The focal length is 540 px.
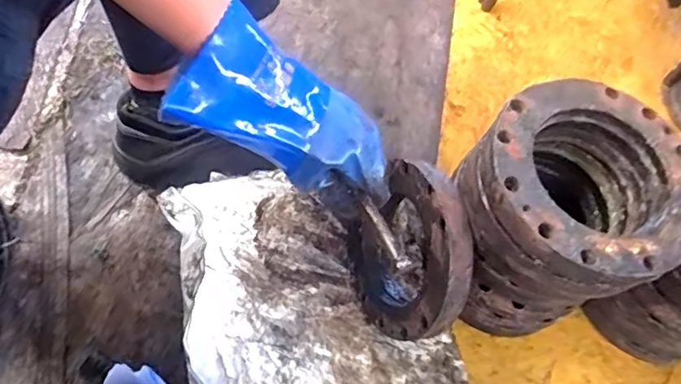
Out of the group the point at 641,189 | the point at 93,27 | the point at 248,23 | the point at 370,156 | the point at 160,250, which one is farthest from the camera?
the point at 93,27

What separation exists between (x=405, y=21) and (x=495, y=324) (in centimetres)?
51.3

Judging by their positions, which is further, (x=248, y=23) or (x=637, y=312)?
(x=637, y=312)

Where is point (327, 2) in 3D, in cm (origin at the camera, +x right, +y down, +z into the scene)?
(-2.1, -30.9, 88.5)

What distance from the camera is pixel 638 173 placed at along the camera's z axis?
54.1 cm

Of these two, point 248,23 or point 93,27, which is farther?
point 93,27

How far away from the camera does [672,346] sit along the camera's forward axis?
2.014 ft

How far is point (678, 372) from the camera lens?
0.689 meters

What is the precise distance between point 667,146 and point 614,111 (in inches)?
2.30

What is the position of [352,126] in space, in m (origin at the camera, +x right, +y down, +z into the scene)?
(0.010, -0.053, 0.439)

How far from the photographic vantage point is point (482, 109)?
2.679 ft

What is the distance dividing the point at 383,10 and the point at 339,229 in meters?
0.384

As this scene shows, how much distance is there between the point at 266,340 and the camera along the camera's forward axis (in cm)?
63.2

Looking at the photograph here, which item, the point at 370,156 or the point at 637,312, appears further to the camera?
the point at 637,312

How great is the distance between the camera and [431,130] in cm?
80.5

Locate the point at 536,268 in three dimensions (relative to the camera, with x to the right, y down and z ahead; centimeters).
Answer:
(17.5, 6.8, 48.1)

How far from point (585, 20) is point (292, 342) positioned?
718mm

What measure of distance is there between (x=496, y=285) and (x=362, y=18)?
502 mm

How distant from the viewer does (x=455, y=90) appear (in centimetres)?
83.4

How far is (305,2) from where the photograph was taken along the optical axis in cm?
88.7

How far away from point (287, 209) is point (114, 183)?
231mm

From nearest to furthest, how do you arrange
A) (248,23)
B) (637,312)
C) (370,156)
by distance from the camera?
(248,23)
(370,156)
(637,312)

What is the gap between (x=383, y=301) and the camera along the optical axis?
0.631 metres
